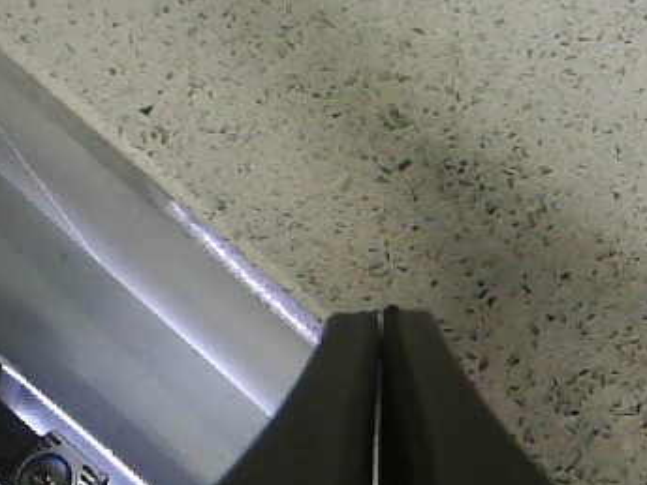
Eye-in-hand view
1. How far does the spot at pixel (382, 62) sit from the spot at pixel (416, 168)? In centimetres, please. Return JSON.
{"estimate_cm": 3.1}
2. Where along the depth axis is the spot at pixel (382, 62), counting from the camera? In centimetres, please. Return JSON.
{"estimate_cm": 24.0}
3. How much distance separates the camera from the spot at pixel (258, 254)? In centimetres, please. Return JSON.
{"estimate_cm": 22.6}
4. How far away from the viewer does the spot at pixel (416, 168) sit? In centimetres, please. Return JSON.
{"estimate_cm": 23.2}
